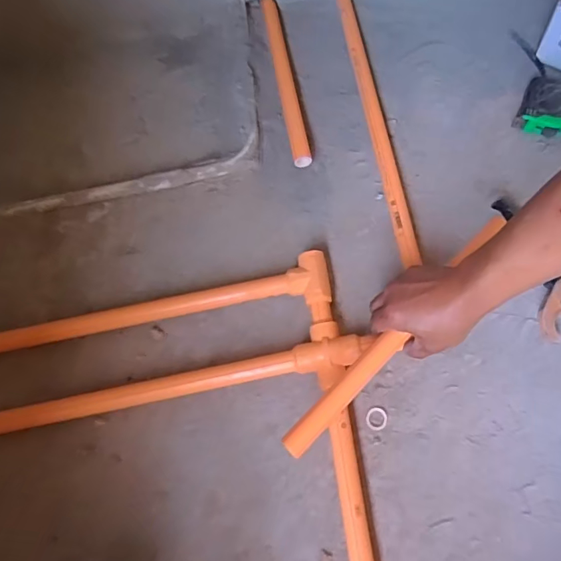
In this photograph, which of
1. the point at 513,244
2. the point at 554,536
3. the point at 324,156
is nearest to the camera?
the point at 513,244

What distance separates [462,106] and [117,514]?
69.4 cm

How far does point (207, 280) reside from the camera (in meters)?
0.66

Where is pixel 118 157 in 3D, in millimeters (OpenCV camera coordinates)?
(-235, -185, 738)

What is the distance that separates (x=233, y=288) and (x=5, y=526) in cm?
36.4

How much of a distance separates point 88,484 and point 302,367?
0.921ft

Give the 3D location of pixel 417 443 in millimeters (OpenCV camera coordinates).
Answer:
(162, 187, 554)

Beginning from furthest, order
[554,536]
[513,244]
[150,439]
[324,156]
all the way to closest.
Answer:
[324,156], [150,439], [554,536], [513,244]

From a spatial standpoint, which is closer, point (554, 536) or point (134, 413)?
point (554, 536)

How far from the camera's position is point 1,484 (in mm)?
625

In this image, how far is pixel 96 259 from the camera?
698 millimetres

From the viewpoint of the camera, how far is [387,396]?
0.57 metres

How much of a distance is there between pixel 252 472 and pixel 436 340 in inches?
10.40

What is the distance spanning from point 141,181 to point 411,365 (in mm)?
441

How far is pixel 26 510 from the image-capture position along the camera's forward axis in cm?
61.9

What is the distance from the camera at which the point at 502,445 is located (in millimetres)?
536

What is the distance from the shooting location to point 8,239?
0.71m

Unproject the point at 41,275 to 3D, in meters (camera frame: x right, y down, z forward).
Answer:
(-0.317, -0.011, 0.702)

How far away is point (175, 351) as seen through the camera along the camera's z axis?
64.0 cm

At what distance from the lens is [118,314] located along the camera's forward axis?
644 mm

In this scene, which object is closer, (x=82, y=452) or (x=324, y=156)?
(x=82, y=452)

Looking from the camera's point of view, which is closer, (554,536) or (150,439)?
(554,536)

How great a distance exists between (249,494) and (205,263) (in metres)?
0.29
